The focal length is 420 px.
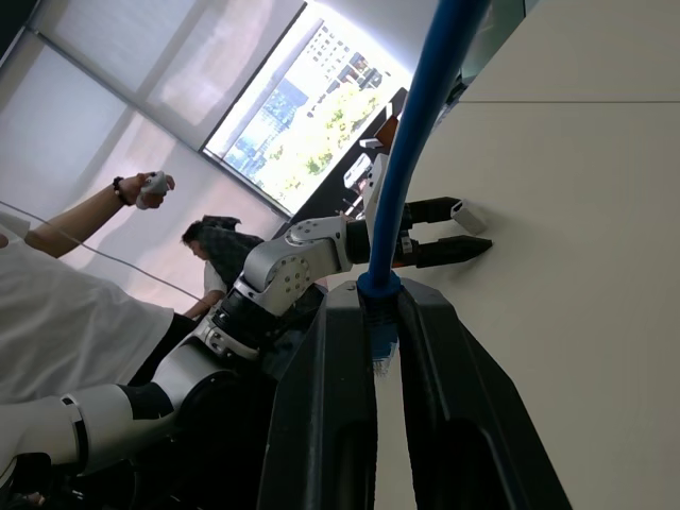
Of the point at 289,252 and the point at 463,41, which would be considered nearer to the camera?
the point at 463,41

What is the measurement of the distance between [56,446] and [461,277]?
363mm

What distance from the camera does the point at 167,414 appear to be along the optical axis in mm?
365

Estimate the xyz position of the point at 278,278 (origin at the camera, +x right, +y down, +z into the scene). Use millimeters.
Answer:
(-51, 22, 385)

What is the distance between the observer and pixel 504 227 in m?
0.40

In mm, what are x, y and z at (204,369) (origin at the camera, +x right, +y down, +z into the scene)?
(-120, 106, 384)

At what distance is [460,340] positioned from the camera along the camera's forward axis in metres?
0.07

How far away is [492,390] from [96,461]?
1.203ft

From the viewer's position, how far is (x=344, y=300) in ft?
0.27

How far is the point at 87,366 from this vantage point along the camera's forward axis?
28.62 inches

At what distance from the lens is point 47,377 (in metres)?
0.68

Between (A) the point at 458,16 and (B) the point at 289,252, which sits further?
(B) the point at 289,252

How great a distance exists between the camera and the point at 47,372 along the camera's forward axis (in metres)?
0.69

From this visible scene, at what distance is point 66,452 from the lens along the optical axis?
0.31 meters

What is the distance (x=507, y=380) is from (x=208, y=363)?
0.36 metres

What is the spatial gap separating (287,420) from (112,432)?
344 mm

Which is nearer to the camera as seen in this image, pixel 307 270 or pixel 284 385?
pixel 284 385

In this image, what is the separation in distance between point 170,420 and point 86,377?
437 mm

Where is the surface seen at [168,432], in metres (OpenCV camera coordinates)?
(-0.148, 0.159, 0.371)

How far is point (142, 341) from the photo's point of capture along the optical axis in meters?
0.87

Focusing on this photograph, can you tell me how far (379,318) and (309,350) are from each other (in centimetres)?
2.7
